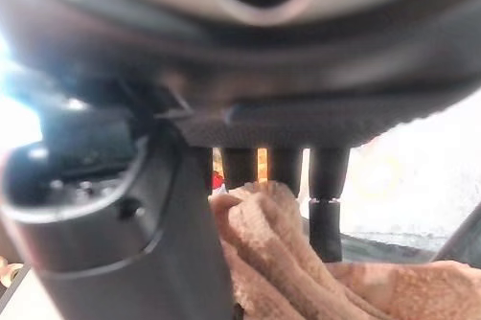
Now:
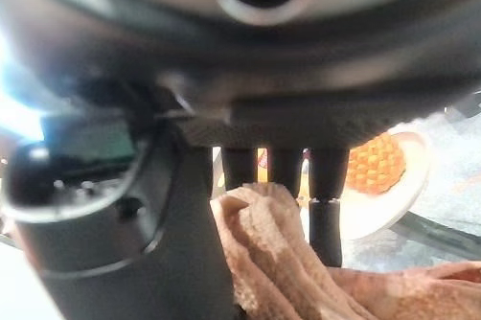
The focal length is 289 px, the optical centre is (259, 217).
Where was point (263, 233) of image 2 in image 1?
moved
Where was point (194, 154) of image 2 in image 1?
on the gripper
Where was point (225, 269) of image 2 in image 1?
on the gripper
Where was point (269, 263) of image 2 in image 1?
moved
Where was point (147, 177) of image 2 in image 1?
on the gripper
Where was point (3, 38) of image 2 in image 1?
on the gripper
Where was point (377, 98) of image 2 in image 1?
on the gripper
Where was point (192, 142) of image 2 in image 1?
on the gripper
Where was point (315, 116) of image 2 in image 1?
on the gripper
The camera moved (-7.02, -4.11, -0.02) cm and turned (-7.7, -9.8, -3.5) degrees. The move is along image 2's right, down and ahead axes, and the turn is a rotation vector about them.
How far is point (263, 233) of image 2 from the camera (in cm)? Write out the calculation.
In image 1: it moved, so can't triangulate
Estimated depth ≈ 8.9 cm
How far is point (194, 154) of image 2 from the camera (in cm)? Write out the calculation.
In image 1: it moves with the camera, so can't triangulate
Estimated depth ≈ 5.9 cm
